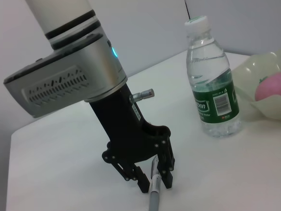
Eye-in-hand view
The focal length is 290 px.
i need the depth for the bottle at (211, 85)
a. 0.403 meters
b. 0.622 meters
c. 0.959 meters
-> a
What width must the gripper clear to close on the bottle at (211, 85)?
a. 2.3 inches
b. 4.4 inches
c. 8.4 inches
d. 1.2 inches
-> a
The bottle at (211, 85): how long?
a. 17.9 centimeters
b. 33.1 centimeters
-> a
